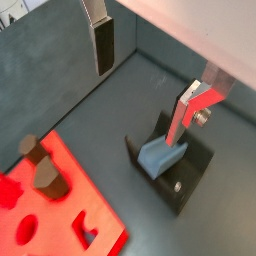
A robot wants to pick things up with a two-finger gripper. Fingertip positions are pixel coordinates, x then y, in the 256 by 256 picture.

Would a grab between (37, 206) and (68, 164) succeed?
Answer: Yes

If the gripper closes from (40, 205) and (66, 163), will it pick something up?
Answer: Yes

